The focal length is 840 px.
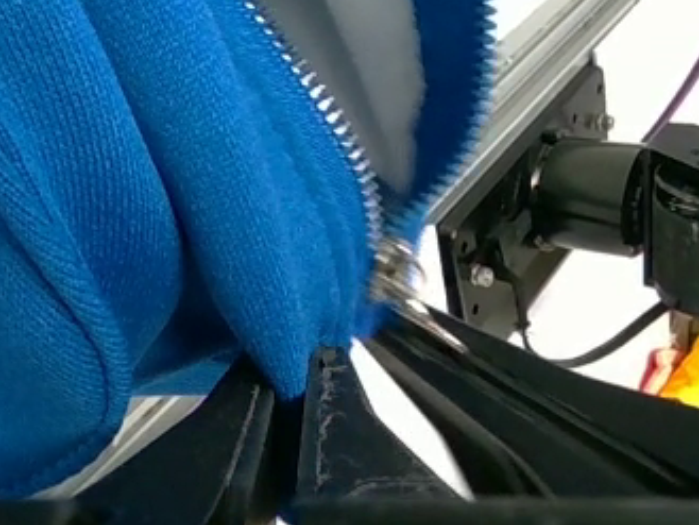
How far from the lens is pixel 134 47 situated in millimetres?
108

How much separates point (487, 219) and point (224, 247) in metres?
0.35

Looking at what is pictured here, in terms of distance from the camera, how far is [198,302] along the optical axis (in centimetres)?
12.5

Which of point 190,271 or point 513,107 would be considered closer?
point 190,271

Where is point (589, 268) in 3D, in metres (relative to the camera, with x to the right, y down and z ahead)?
(0.173, 0.005, 0.607)

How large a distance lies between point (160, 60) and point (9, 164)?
0.02 m

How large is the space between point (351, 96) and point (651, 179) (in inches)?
12.21

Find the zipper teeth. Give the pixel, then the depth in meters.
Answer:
(302, 71), 0.129 meters

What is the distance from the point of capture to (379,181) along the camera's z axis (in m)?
0.15

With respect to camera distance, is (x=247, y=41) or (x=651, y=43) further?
(x=651, y=43)

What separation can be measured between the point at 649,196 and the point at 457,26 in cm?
31.1

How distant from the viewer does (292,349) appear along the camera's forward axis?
0.12m

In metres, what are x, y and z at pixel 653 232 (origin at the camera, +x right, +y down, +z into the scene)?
(0.153, -0.015, 0.422)

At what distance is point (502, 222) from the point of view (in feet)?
1.53

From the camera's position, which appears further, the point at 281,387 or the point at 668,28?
the point at 668,28

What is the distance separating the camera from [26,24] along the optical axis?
10.0 cm

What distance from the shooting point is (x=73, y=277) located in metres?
0.11

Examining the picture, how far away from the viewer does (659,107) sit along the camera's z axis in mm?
672
